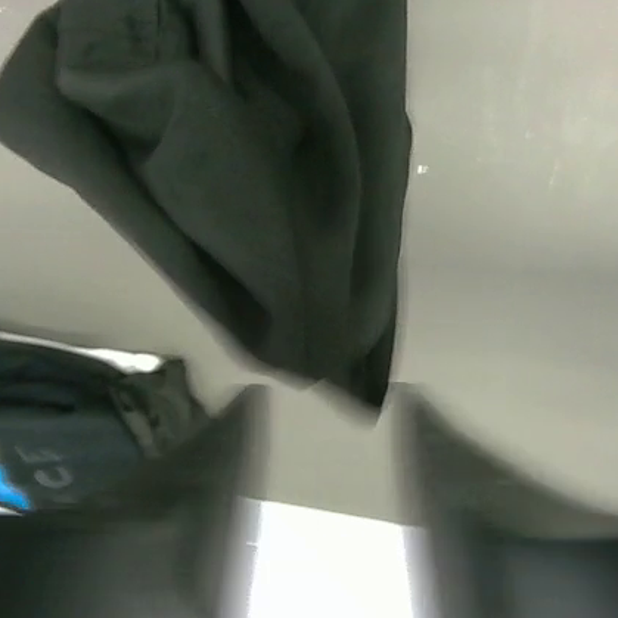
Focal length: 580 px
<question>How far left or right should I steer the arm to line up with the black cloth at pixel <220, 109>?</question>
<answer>left by 3.6 cm</answer>
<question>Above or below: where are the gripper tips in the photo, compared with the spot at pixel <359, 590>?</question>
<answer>above</answer>
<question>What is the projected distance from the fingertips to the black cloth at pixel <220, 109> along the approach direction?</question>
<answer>9.2 cm</answer>
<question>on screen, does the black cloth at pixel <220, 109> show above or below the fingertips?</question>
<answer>above</answer>
